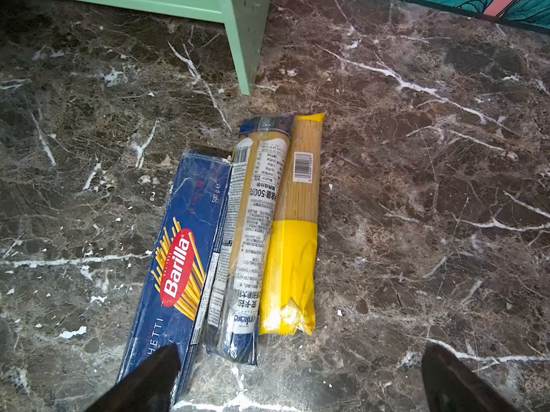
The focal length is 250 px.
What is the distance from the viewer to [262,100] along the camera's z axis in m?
0.375

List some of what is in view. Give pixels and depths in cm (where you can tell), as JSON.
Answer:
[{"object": "clear blue-ended pack", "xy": [247, 238]}, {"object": "dark-blue Barilla box", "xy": [180, 257], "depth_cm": 29.3}, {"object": "clear yellow-ended pack", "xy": [292, 238]}]

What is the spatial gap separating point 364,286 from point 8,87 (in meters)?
0.566

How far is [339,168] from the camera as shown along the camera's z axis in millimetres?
345

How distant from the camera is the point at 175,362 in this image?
0.316 ft

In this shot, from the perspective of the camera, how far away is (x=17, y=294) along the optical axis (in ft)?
1.094

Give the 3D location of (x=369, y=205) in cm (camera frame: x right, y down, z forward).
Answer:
(13.3, 0.0, 33.0)

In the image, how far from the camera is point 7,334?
323 millimetres

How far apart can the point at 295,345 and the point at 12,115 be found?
0.490 m

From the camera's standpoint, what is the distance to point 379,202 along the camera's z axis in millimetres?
330

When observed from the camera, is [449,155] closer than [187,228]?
No

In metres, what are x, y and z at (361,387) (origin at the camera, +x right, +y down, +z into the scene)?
(0.106, 0.206, 0.280)

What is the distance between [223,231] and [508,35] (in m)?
0.536

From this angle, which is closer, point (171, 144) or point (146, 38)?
point (171, 144)

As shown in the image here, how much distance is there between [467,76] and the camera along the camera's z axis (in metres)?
0.366

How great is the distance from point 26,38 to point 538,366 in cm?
83.1

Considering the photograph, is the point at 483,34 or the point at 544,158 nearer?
the point at 544,158

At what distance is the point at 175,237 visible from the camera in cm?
30.0
